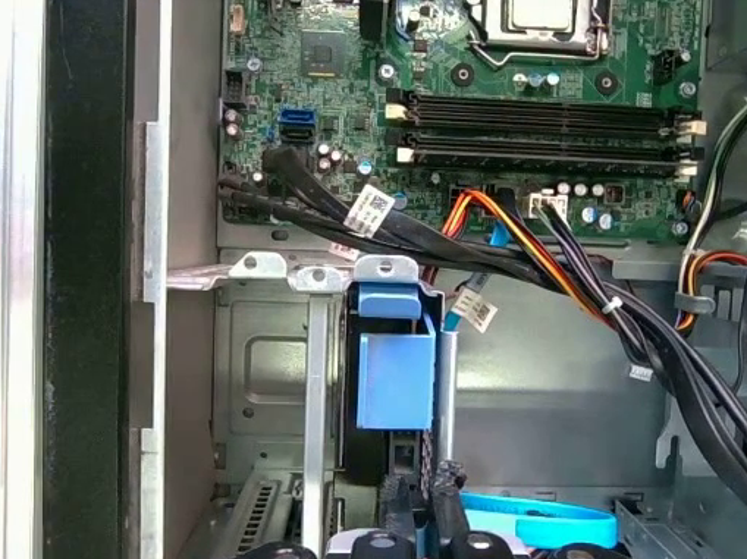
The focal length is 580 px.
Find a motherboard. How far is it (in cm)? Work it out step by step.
Pixel: (433, 55)
Endpoints: (223, 67), (699, 79)
Size in pixels = sqrt((699 - 223)^2 + (79 - 67)^2) = 476 px
Physical size: about 24.6 cm
Distance from the camera = focal length * physical size / size in pixels = 580 * 24.6 / 476 = 30.0 cm
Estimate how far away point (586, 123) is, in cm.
29.2
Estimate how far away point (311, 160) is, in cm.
27.9
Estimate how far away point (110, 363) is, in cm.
13.8
